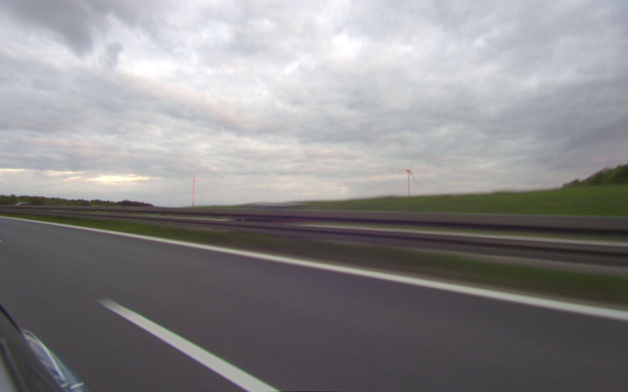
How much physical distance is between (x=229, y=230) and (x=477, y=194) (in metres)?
21.4

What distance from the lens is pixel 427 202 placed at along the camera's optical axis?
85.4 ft

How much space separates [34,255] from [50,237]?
601 cm

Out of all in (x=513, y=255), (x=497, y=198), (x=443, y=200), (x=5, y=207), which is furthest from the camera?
(x=5, y=207)

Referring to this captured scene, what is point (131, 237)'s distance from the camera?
13183 mm

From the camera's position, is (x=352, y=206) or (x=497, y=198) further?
(x=352, y=206)

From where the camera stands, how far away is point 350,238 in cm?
761

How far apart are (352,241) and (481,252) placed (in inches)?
110

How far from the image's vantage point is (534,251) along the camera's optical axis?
535 centimetres

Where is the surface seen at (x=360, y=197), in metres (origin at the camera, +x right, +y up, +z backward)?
(4.98, -0.26, -31.57)

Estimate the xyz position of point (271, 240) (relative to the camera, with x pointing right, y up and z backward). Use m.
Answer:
(-1.24, -1.46, -10.68)

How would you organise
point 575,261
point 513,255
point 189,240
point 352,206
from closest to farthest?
point 575,261 < point 513,255 < point 189,240 < point 352,206

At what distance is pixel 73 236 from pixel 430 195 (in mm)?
26150

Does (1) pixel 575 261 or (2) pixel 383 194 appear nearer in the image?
(1) pixel 575 261

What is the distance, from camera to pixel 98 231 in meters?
15.8

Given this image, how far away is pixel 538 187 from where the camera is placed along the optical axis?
2337 cm

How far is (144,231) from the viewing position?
48.1ft

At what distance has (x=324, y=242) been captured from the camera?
900cm

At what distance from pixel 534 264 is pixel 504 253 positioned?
5.93 ft

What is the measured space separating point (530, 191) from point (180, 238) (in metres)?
24.1

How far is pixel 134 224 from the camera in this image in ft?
54.9

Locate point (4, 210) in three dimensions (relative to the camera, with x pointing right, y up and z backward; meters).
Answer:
(-33.60, -1.68, -36.04)

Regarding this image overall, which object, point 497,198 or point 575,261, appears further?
point 497,198
